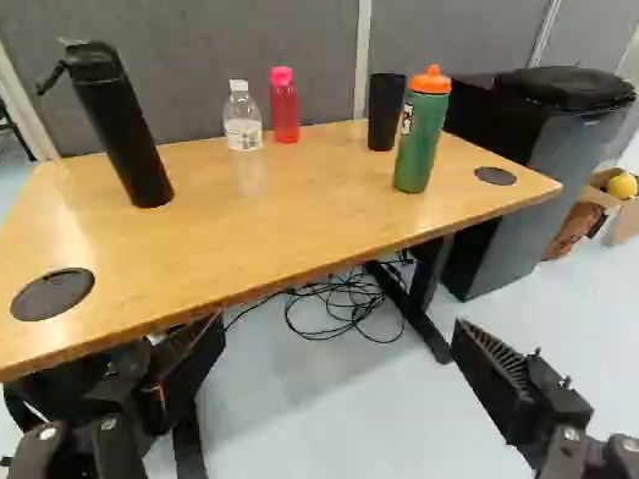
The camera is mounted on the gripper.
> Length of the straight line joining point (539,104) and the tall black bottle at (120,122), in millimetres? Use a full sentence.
The actual distance between point (539,104) and the tall black bottle at (120,122) is close to 975 millimetres.
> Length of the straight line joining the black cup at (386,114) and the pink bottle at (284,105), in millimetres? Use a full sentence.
The actual distance between the black cup at (386,114) and the pink bottle at (284,105) is close to 258 millimetres.
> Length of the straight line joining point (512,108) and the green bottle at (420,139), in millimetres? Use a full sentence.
The actual distance between point (512,108) and the green bottle at (420,139) is close to 544 millimetres.
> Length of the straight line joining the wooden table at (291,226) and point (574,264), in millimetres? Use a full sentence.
The actual distance between the wooden table at (291,226) and point (574,264) is close to 1641 millimetres.
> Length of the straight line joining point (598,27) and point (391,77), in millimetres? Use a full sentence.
The actual distance between point (598,27) and point (391,77) is close to 1371 millimetres.
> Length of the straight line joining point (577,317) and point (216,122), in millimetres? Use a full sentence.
The actual distance between point (577,317) and point (216,122) is close to 1569 millimetres.
